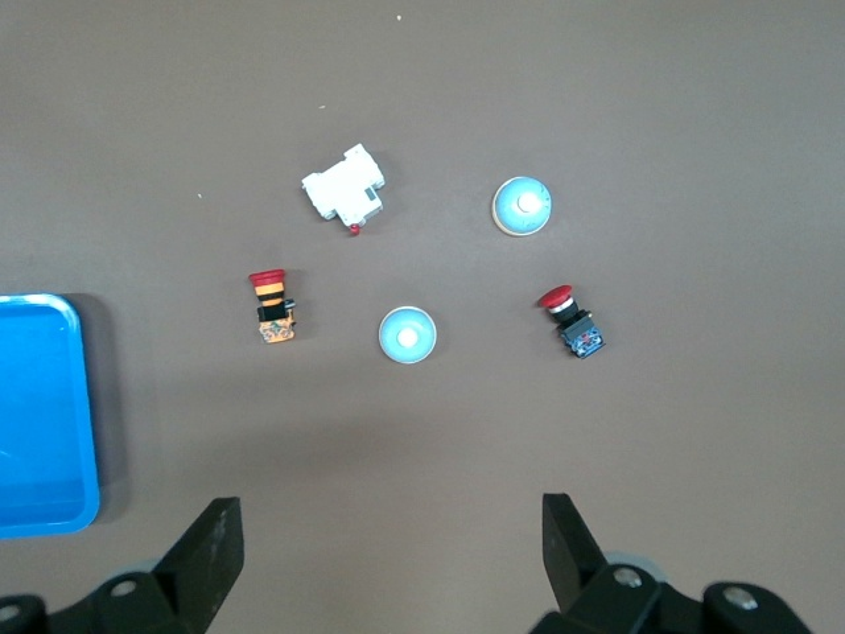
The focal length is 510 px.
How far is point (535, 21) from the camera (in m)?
0.56
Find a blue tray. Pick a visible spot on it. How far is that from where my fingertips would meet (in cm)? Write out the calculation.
Where the fingertips would meet: pixel (391, 505), depth ≈ 16.4 cm
Blue tray: pixel (48, 465), depth ≈ 57.7 cm
Ahead = object depth − fingertip depth = 57.7 − 16.4 = 41.3 cm
Right of the fingertips ≈ -42.0 cm
Down from the fingertips ≈ 10.8 cm
Total distance = √(ahead² + right² + down²) = √(41.3² + (-42.0)² + 10.8²) = 59.9 cm
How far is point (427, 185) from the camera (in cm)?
56.7
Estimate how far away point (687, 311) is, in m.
0.58
